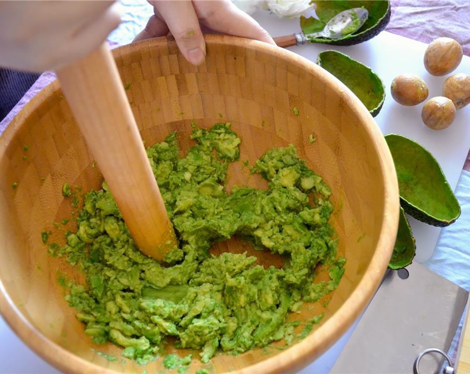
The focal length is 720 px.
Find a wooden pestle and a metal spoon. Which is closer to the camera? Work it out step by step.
Wooden pestle: pixel (117, 147), depth ~ 48.9 cm
Metal spoon: pixel (330, 27), depth ~ 75.1 cm
Comparison: 48.9 < 75.1
Answer: wooden pestle
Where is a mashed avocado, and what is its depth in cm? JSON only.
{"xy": [190, 269], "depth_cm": 57.5}
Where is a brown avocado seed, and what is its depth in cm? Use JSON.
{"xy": [409, 89], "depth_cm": 69.0}
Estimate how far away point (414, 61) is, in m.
0.744
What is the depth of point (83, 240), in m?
0.574
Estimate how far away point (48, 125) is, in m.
0.559
